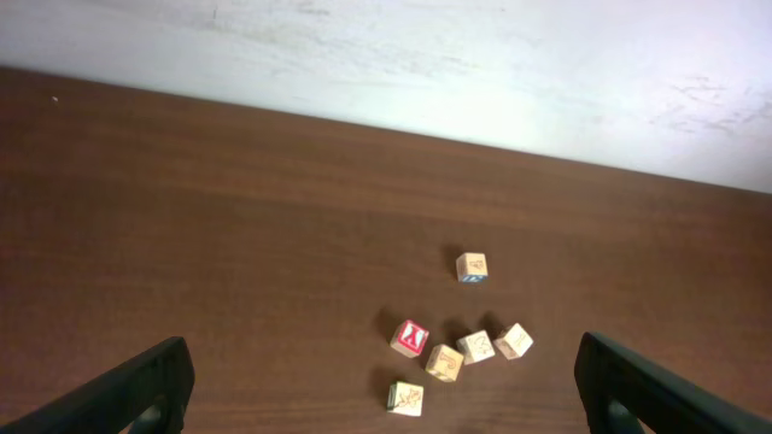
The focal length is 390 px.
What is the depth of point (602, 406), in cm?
8.4
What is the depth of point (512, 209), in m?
0.616
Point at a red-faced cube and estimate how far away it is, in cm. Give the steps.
Location: (411, 336)
Edges: (402, 353), (416, 324)
Apparent size = sqrt((416 - 402)^2 + (353 - 324)^2) = 32 px
Real size ≈ 3.8 cm
Distance from the camera = focal length * real size / apparent size = 390 * 3.8 / 32 = 46.3 cm
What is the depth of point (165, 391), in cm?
8.4
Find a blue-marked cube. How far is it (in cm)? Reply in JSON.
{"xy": [471, 263], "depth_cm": 51.4}
